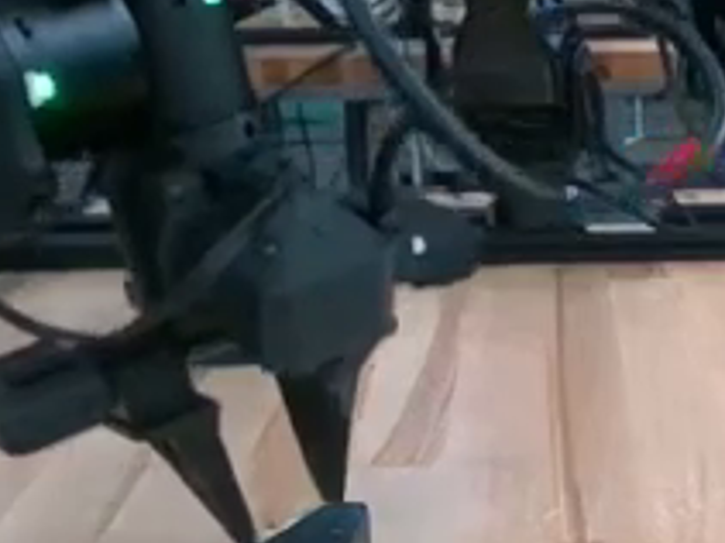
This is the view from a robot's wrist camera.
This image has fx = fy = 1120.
Query: What's the z-distance of the spot at pixel column 664, row 534 from the camera?
A: 42.1 cm
B: 87.6 cm
C: 182.3 cm
D: 379.2 cm
Result: A
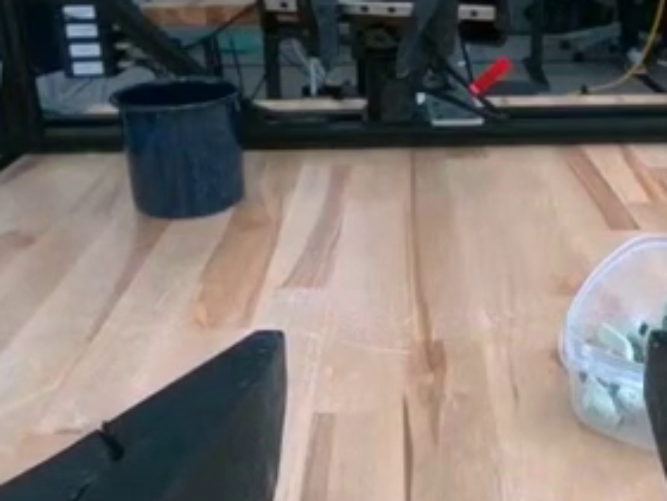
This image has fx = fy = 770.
Query: What's the z-distance of the spot at pixel column 407, row 238 from the camera?
A: 55.7 cm
B: 111.2 cm
Result: A
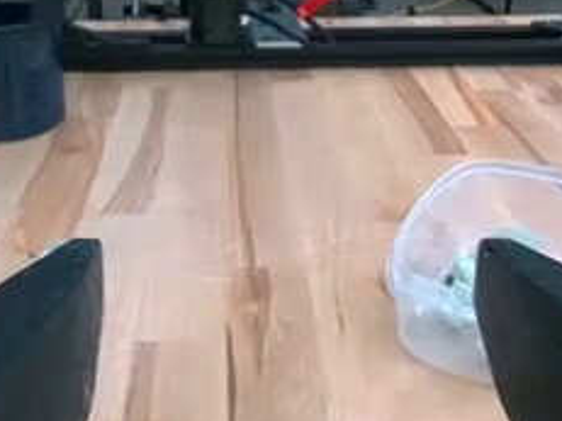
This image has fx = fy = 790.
Query: What's the z-distance of the spot at pixel column 278, row 278 from the camera?
A: 22.9 cm
B: 43.2 cm
Result: B
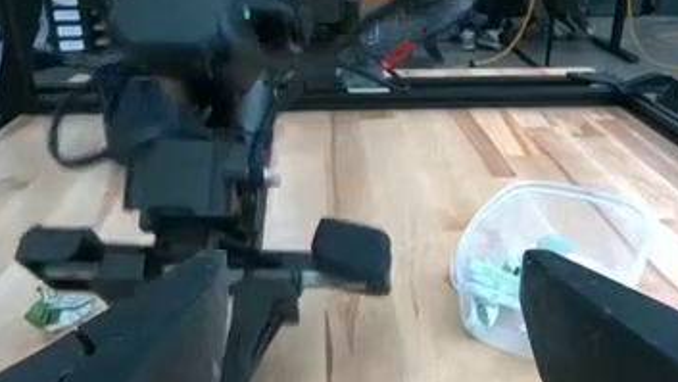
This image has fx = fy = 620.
Query: What's the z-distance of the spot at pixel column 602, row 348 from the camera?
A: 8.3 cm
B: 4.4 cm
Result: A
